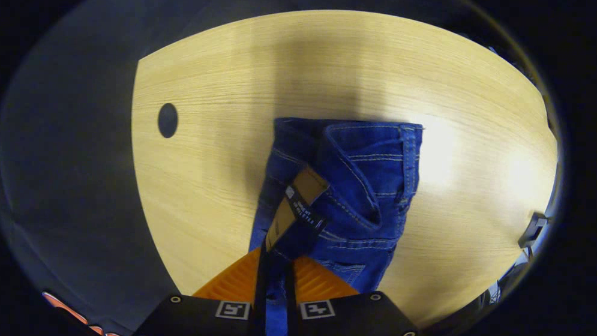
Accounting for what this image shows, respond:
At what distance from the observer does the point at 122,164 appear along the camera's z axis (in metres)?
0.24

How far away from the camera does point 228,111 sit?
7.23 inches

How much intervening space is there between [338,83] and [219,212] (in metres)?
0.21

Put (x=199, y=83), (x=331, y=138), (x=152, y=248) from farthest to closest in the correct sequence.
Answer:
(x=152, y=248) → (x=199, y=83) → (x=331, y=138)

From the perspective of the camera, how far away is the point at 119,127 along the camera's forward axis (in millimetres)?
226

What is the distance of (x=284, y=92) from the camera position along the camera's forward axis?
0.530 ft

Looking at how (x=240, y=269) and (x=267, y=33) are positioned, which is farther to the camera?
(x=267, y=33)

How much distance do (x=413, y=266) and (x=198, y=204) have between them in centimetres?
28.2

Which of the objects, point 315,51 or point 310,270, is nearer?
point 310,270

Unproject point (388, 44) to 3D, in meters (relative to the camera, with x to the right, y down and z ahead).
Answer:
(0.084, -0.120, 0.121)

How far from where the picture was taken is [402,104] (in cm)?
13.3

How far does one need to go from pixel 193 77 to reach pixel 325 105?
170 millimetres

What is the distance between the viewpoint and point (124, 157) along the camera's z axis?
0.25m

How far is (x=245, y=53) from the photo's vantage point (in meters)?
0.16

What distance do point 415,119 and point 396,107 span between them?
1.9 centimetres

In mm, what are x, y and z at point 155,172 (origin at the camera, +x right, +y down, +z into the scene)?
(-238, 8, 255)

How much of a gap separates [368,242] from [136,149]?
397mm

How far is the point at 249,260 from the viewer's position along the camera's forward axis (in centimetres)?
11.4

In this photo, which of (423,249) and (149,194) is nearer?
(423,249)

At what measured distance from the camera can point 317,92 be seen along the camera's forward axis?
0.15 meters

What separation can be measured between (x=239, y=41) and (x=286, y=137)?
0.14 meters

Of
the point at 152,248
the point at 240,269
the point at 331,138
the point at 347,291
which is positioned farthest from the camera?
the point at 152,248

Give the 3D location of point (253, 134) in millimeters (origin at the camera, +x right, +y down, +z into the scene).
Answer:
(-43, -38, 181)
